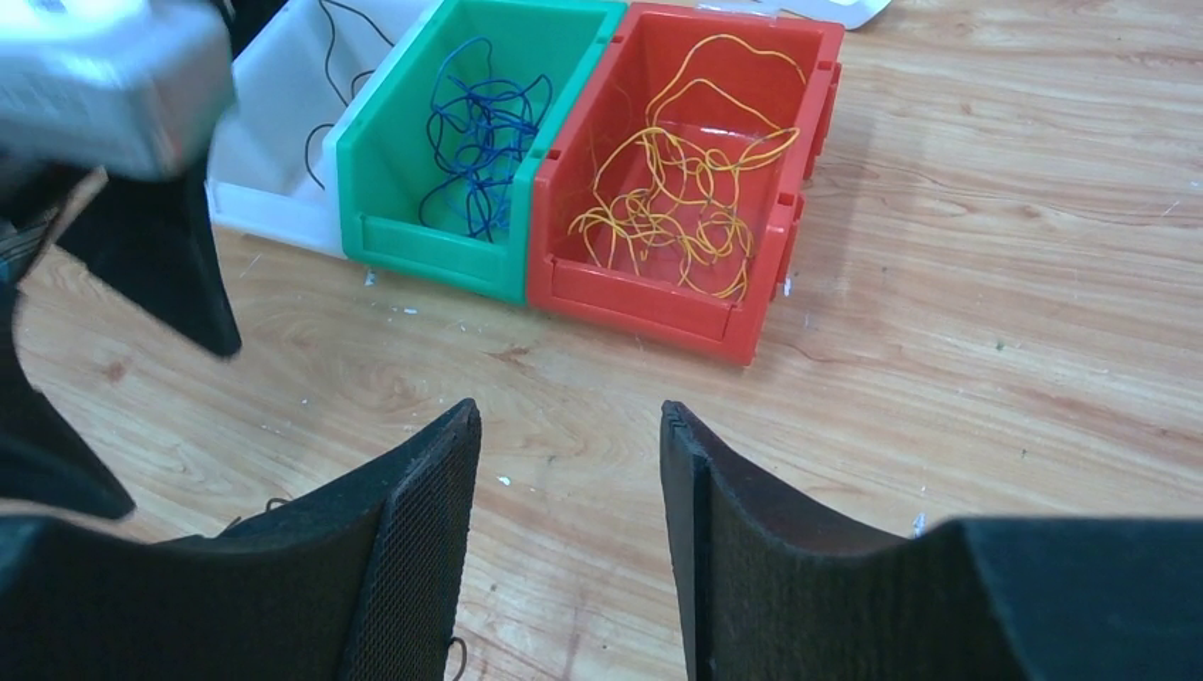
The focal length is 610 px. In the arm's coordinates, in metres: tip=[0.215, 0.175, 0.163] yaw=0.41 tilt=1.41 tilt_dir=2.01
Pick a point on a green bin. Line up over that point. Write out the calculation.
Green bin: pixel (549, 36)
Where the gripper would land: (638, 549)
Offset right in the image ~ -0.037 m
Offset up in the image ~ 0.295 m
Image right, in the arm's axes = (cos(yaw), sin(yaw)) = (cos(0.41), sin(0.41)) = (0.917, 0.399)
Image up, in the arm's axes = (-sin(yaw), cos(yaw)) = (-0.399, 0.917)
Move = offset right * image right + offset up * image up = -0.037 * (0.917, 0.399) + 0.295 * (-0.399, 0.917) = (-0.152, 0.256) m
Goal = tip + move = (0.215, 0.175) + (-0.152, 0.256) = (0.063, 0.431) m
Length of the move = sqrt((-0.152)**2 + 0.256**2) = 0.298 m
Lined up to begin with (within 0.02 m)? 0.298 >= 0.02, so no
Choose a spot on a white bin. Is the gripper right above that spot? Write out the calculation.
White bin: pixel (268, 202)
Where the gripper would land: (638, 549)
Offset right in the image ~ -0.215 m
Offset up in the image ~ 0.203 m
Image right, in the arm's axes = (cos(yaw), sin(yaw)) = (cos(0.41), sin(0.41)) = (0.917, 0.399)
Image up, in the arm's axes = (-sin(yaw), cos(yaw)) = (-0.399, 0.917)
Move = offset right * image right + offset up * image up = -0.215 * (0.917, 0.399) + 0.203 * (-0.399, 0.917) = (-0.278, 0.100) m
Goal = tip + move = (0.215, 0.175) + (-0.278, 0.100) = (-0.063, 0.275) m
Length of the move = sqrt((-0.278)**2 + 0.100**2) = 0.295 m
Lined up (within 0.02 m)? 0.295 >= 0.02, so no
